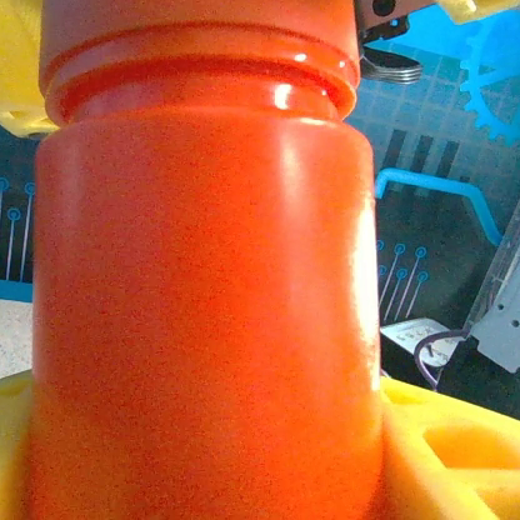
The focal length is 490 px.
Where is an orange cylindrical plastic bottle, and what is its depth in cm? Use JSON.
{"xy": [206, 308], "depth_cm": 5.2}
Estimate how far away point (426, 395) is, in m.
0.074
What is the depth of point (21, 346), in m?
0.530
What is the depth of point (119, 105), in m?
0.059
